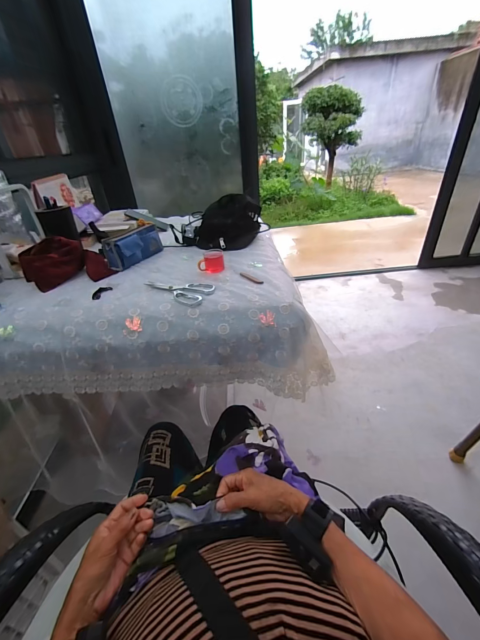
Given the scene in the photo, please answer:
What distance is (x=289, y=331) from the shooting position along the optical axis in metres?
0.60

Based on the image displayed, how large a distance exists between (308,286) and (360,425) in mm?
1281

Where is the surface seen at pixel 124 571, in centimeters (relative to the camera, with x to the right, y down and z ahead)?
(-16.9, 36.7, 40.3)

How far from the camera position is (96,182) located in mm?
1823

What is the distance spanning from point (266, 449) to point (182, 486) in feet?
0.55

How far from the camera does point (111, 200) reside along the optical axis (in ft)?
6.28

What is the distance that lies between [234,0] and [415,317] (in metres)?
2.05

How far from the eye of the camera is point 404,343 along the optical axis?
152.3 cm

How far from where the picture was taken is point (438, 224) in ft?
6.84

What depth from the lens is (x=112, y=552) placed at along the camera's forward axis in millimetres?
398

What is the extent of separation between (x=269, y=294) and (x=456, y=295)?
1.90 m

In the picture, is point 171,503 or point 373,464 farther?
point 373,464

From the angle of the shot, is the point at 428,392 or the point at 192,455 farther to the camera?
the point at 428,392

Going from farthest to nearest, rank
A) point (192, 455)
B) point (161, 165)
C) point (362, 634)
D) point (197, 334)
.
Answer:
point (161, 165), point (192, 455), point (197, 334), point (362, 634)

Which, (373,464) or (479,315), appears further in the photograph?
(479,315)

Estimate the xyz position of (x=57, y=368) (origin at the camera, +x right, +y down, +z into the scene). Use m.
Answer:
(-0.404, 0.107, 0.611)

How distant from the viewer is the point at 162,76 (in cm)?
175.2

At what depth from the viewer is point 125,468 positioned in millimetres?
708

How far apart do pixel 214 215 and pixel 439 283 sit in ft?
6.31

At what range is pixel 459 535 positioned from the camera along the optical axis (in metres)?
0.33

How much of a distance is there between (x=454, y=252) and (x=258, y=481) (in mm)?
2593

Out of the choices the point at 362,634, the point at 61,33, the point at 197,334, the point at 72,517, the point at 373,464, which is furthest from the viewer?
the point at 61,33

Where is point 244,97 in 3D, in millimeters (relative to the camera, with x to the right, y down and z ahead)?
(28, -1362, 1688)
